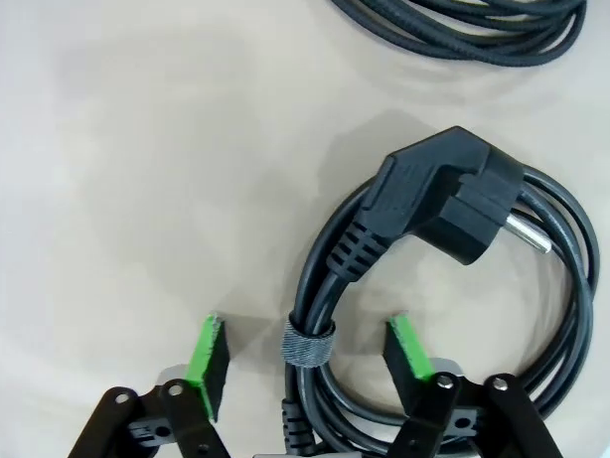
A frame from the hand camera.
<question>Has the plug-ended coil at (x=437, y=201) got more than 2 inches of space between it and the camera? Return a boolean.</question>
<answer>True</answer>
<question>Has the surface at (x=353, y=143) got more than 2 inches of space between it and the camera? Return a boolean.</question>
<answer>True</answer>
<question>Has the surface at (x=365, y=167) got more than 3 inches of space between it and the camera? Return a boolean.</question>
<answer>True</answer>
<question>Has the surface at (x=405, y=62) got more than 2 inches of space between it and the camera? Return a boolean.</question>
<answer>True</answer>
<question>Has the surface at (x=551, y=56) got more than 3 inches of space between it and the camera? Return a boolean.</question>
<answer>True</answer>
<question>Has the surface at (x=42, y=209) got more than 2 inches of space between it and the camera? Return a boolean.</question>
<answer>True</answer>
